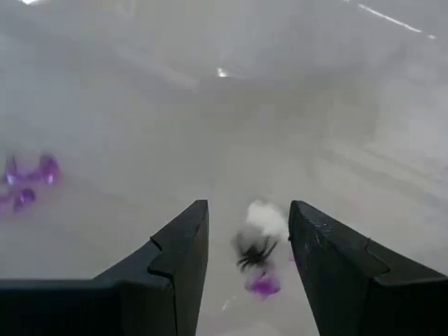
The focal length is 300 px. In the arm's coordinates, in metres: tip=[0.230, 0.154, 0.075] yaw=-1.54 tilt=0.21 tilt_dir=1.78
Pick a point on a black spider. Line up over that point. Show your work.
Black spider: at (253, 257)
Spot straight below the gripper: (272, 147)
Error right in the picture ~ -0.008 m
Error up in the picture ~ -0.080 m
Picture right, in the arm's axes = (cos(yaw), sin(yaw)) = (cos(-1.54), sin(-1.54)) = (0.031, -1.000)
Picture up, in the arm's axes = (-sin(yaw), cos(yaw)) = (1.000, 0.031)
Move = error right * picture right + error up * picture up = -0.008 * (0.031, -1.000) + (-0.080) * (1.000, 0.031) = (-0.080, 0.006) m
Target = tip + move = (0.230, 0.154) + (-0.080, 0.006) = (0.150, 0.160) m
Distance to move = sqrt((-0.080)**2 + 0.006**2) = 0.080 m
Lined up before the move (within 0.02 m)? 0.080 >= 0.02, so no
